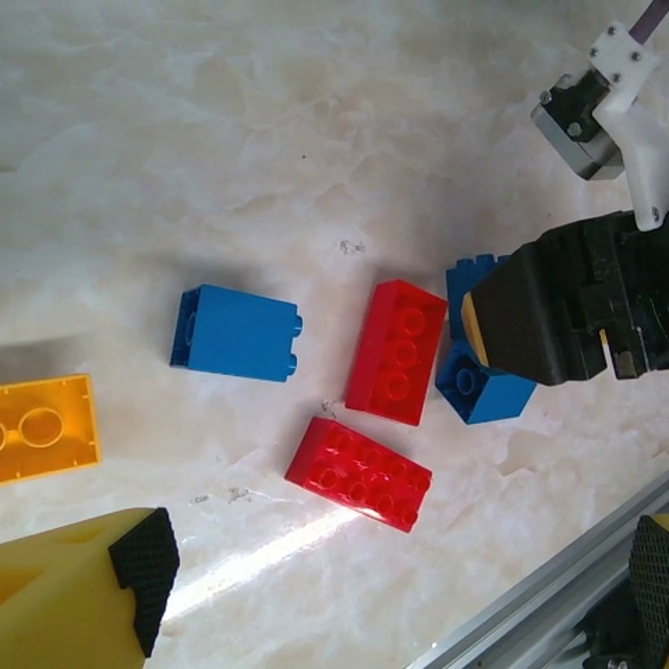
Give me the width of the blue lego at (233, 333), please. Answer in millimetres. Somewhere near 30mm.
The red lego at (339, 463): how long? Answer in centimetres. That's around 6.5cm.
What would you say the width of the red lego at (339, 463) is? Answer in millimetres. Probably around 31mm.
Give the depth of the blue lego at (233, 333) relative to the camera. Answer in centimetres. The camera is 20.5cm from the blue lego at (233, 333).
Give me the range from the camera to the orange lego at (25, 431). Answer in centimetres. Looks like 17.7cm.
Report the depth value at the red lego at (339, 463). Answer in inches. Roughly 9.6in.
